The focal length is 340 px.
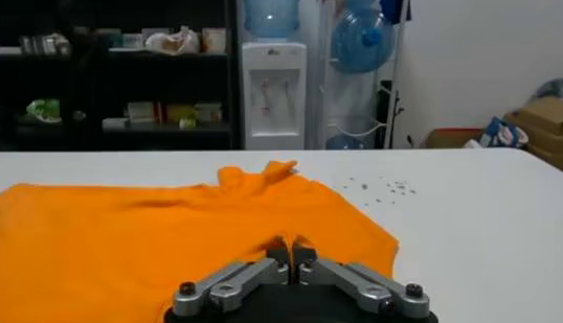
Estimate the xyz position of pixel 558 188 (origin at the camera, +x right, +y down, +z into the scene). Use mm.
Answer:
(412, 41, 516)

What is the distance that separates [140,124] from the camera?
1.863 meters

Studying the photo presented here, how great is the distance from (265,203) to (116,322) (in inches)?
9.33

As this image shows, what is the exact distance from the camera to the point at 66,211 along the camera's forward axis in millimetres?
450

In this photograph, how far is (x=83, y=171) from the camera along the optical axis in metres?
0.568

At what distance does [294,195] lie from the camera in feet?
1.619

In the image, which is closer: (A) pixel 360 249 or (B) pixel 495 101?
(A) pixel 360 249

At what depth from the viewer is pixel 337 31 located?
5.157 ft

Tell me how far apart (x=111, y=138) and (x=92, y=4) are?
694mm

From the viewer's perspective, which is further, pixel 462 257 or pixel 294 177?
pixel 294 177

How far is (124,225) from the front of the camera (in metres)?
0.423

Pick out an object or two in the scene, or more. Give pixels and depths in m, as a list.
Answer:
- fabric [111,259]: 0.364 m

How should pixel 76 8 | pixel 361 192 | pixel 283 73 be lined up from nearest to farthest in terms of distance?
pixel 361 192, pixel 283 73, pixel 76 8

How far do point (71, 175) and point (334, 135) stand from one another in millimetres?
1476

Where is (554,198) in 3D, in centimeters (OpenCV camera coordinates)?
(38.6, 5.2, 49.0)

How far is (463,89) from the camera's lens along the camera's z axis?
2055 millimetres

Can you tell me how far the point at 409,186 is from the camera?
52.1cm

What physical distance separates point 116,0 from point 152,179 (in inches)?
63.62
